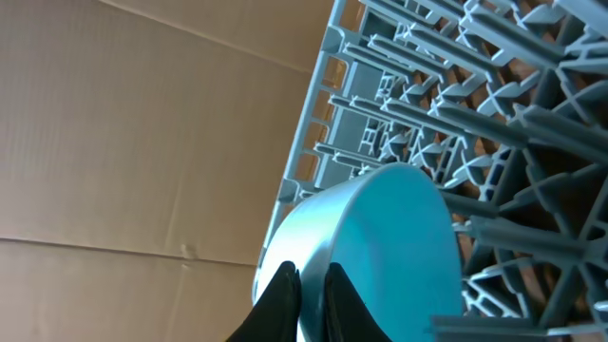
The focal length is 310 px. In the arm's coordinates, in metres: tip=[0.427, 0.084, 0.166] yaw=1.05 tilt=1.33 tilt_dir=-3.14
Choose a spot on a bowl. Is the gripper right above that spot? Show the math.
Bowl: at (389, 238)
Where the gripper would land: (588, 312)
Gap right in the picture ≈ -0.028 m
Gap up in the picture ≈ 0.031 m
Picture right, in the arm's axes = (cos(yaw), sin(yaw)) = (cos(1.05), sin(1.05)) = (0.498, 0.867)
Picture up, in the arm's axes = (-sin(yaw), cos(yaw)) = (-0.867, 0.498)
Move = gap right × picture right + gap up × picture up = -0.028 × (0.498, 0.867) + 0.031 × (-0.867, 0.498) = (-0.041, -0.009) m
Goal = tip + move = (0.427, 0.084) + (-0.041, -0.009) = (0.386, 0.075) m
Distance to move = √((-0.041)² + (-0.009)²) = 0.042 m
Lined up (within 0.02 m)? 0.042 ≥ 0.02, so no
